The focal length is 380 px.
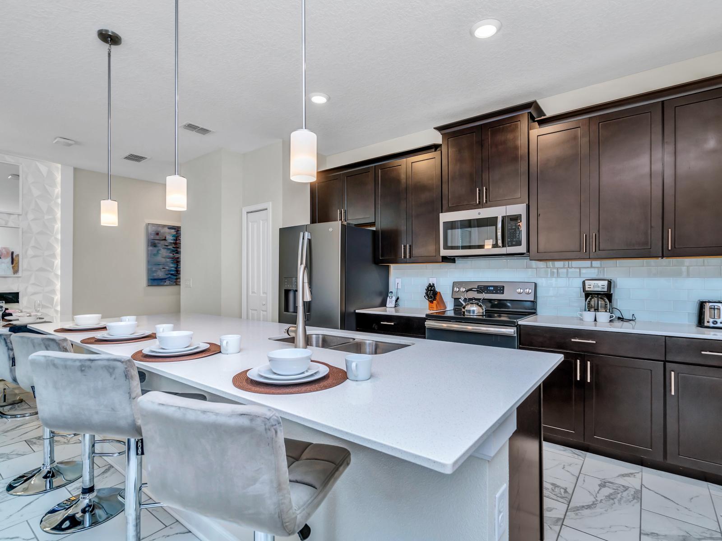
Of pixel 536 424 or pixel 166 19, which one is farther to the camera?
pixel 166 19

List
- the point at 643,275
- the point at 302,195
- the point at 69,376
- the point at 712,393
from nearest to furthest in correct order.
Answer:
the point at 69,376 < the point at 712,393 < the point at 643,275 < the point at 302,195

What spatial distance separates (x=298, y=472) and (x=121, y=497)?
1691 mm

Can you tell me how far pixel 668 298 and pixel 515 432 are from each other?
2.18 metres

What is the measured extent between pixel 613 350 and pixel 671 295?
2.27 ft

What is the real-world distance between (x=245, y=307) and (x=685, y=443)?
12.9 ft

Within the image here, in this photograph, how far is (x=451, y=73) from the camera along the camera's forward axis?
2738mm

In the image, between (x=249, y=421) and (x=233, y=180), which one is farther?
(x=233, y=180)

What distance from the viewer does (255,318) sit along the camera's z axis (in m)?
4.29

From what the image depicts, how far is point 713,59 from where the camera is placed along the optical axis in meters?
2.53

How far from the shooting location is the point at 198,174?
4730 millimetres

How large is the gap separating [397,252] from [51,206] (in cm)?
434

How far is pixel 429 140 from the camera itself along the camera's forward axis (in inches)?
153

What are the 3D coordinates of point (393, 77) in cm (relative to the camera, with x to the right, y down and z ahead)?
(24, -141, 281)

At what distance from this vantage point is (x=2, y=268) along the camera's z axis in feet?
14.2

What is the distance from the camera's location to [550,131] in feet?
9.43

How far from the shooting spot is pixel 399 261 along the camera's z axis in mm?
3797

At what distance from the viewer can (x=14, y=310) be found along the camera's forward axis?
4.14 meters

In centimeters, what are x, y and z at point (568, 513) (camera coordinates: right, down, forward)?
(106, 125, 197)

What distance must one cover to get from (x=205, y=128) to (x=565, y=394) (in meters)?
3.84

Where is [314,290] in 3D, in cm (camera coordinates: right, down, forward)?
(-45, 20, 378)

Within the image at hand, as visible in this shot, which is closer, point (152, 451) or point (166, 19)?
point (152, 451)

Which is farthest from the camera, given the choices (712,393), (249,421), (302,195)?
(302,195)
